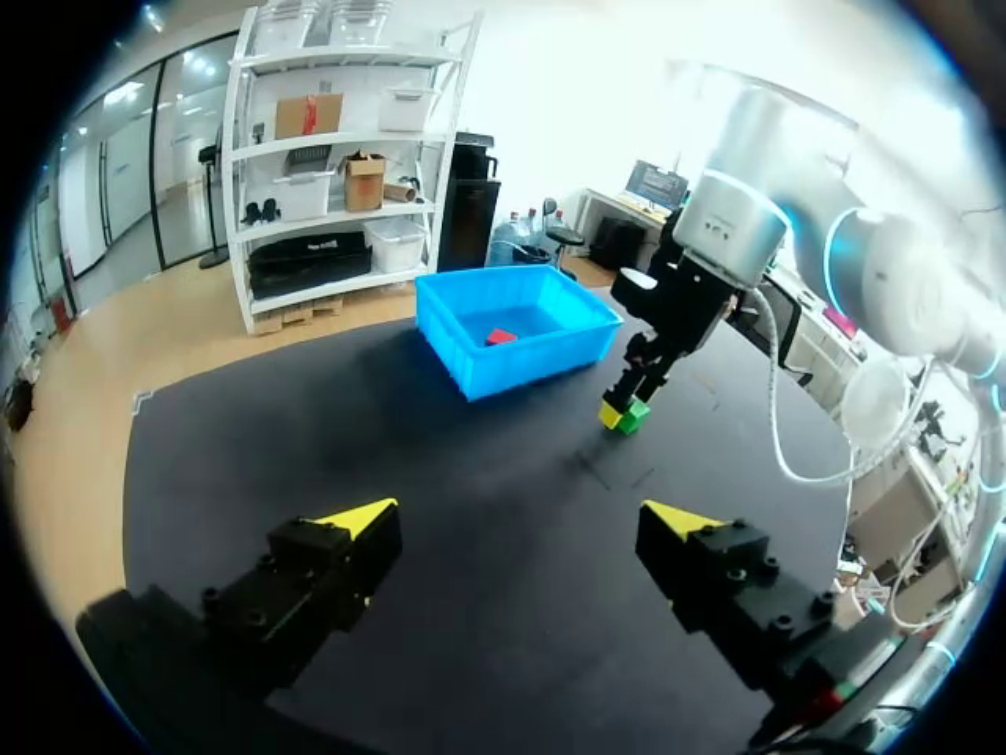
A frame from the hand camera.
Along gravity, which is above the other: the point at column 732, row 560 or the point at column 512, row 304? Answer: The point at column 732, row 560 is higher.
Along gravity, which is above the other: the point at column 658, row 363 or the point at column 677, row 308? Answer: The point at column 677, row 308 is higher.
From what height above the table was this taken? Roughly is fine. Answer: It's 249mm up.
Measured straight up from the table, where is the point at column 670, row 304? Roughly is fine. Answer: It's 155mm up.
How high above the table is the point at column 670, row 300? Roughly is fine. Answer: It's 158mm up.
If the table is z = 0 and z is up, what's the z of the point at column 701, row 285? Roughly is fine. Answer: It's 186mm up.
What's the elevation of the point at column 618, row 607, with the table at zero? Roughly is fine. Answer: It's 0mm up.
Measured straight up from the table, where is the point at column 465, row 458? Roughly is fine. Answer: Its height is 0mm.
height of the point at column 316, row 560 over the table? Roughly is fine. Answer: Its height is 170mm.
